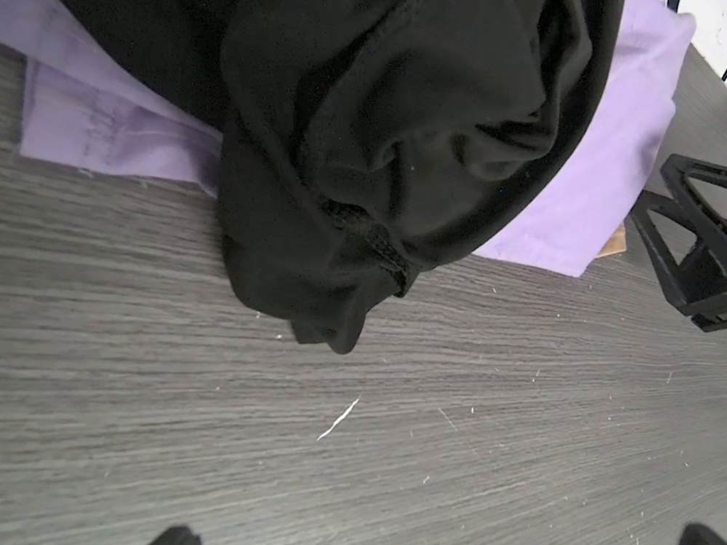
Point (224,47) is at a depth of 13 centimeters.
